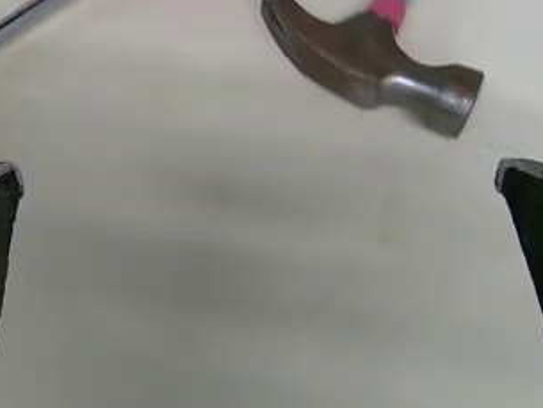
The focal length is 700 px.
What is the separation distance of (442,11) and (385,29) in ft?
0.092

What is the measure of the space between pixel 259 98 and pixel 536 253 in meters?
0.116

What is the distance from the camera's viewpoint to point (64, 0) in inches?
8.49

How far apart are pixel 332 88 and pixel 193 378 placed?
93mm

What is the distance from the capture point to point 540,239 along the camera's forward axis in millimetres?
97

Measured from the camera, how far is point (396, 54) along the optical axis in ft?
0.660

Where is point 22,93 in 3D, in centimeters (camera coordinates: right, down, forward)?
(-7.3, -3.2, 19.7)

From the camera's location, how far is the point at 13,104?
0.638 feet

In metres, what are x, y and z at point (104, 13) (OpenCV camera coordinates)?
(-0.053, -0.061, 0.215)

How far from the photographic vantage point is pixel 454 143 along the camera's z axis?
7.76 inches

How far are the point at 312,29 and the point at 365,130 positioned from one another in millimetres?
34

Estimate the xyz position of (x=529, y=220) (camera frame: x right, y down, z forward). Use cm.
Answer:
(3.5, 0.2, 10.0)

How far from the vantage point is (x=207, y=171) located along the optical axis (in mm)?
188

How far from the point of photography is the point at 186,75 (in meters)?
0.204

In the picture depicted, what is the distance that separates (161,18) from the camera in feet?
0.707

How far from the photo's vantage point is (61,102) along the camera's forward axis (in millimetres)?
197

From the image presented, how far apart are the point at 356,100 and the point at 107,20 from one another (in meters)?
0.082
